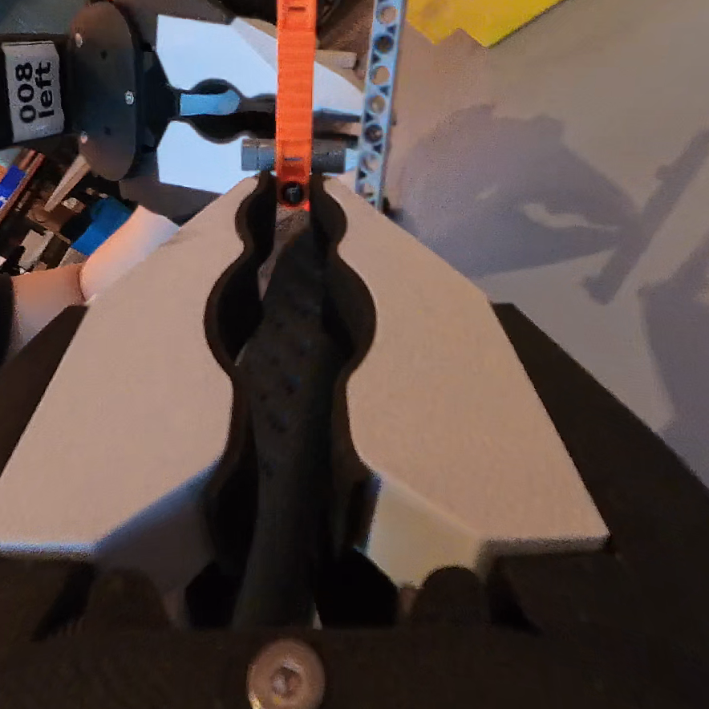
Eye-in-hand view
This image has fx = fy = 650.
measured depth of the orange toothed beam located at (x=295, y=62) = 13 cm
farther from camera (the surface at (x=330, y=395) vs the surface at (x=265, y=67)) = the surface at (x=330, y=395)
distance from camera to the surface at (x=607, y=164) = 27 cm
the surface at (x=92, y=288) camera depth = 50 cm
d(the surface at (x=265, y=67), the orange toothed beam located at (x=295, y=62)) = 7 cm
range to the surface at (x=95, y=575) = 7 cm
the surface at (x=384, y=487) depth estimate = 7 cm
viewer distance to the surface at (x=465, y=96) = 39 cm
